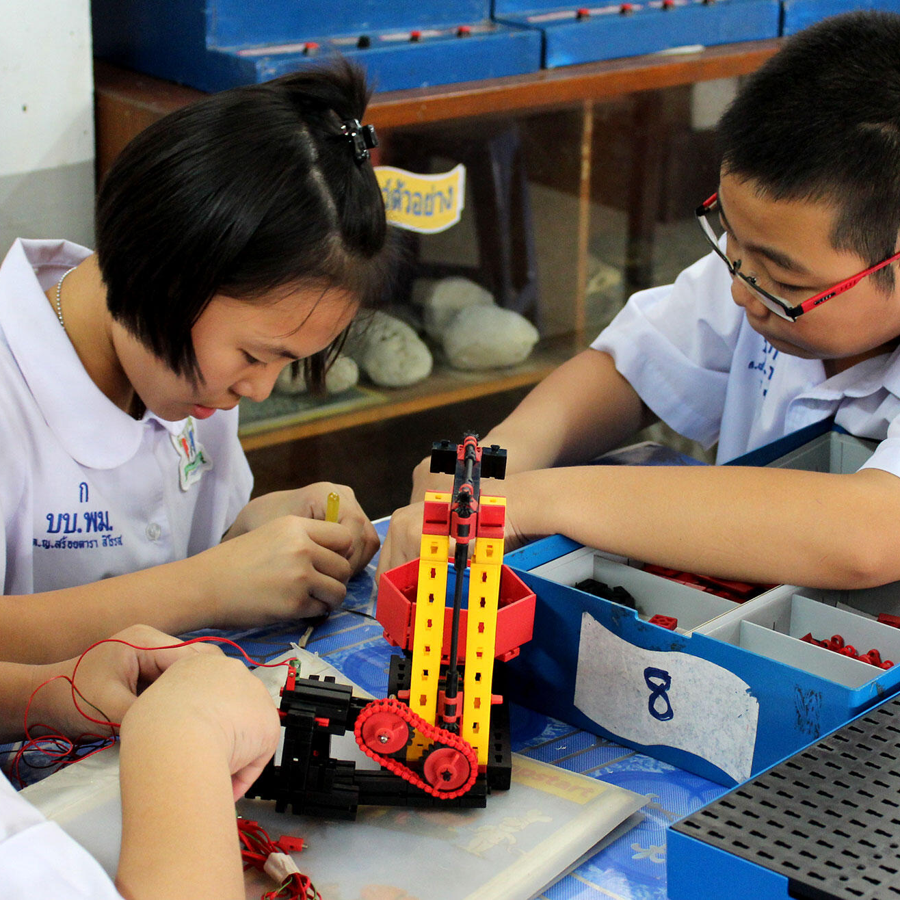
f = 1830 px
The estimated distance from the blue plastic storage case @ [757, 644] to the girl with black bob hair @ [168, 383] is 44 cm.
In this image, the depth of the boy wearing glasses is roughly 131 cm.
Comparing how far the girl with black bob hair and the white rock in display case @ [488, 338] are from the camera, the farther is the white rock in display case.
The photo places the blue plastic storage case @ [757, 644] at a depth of 111 cm.
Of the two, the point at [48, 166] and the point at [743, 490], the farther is the point at [48, 166].
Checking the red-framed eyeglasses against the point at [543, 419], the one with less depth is the red-framed eyeglasses.
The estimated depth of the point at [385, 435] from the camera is 217 cm.
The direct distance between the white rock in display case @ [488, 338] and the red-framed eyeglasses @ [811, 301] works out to 95 cm.
